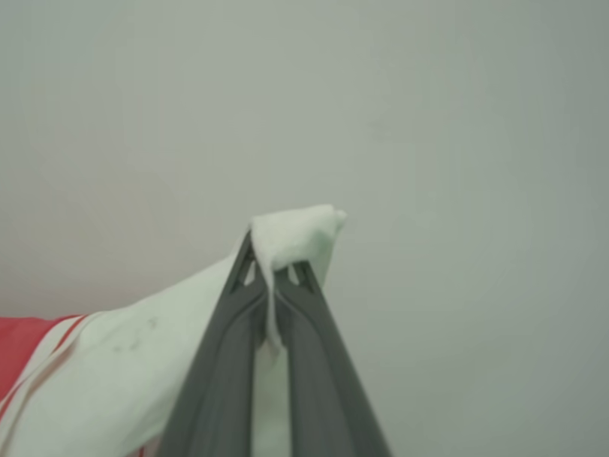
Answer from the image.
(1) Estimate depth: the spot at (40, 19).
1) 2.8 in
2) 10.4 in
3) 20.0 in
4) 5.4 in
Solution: 2
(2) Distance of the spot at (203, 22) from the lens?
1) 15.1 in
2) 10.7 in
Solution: 2
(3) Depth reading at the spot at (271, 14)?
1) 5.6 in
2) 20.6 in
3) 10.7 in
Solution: 3
